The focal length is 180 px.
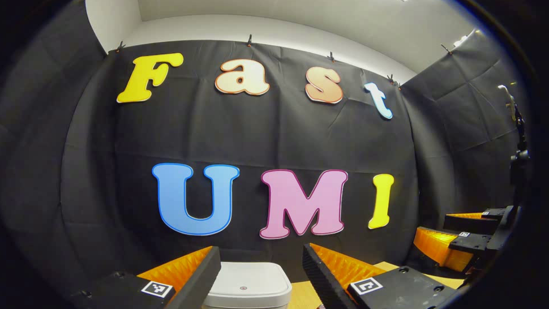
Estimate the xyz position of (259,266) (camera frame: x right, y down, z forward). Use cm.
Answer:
(-3.6, 36.2, 42.2)

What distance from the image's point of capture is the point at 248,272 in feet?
1.241

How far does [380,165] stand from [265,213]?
0.596m

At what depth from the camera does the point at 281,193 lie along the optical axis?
660 millimetres

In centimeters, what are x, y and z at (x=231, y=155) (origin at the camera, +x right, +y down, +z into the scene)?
(-15.7, 0.3, 65.0)

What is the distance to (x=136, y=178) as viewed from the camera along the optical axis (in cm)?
55.1

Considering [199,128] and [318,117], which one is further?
[318,117]

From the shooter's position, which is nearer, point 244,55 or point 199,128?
point 199,128

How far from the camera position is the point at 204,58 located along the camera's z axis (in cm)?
70.3

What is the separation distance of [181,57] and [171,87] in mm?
213

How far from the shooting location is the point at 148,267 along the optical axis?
1.642 ft

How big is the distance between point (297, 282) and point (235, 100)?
0.972 meters

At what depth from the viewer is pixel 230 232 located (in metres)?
0.612

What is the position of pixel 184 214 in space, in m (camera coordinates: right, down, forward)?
(-0.331, 0.252, 0.572)

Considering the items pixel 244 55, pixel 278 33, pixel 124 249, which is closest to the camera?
pixel 124 249

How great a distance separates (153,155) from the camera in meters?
0.581

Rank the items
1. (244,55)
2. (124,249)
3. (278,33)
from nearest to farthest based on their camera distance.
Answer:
(124,249), (244,55), (278,33)

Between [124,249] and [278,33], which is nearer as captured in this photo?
[124,249]

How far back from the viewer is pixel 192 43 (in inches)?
27.89

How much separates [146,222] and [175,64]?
0.813 m

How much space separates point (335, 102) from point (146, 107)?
2.801ft

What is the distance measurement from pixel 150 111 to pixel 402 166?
1.249 m

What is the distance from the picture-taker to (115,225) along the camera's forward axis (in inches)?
19.05
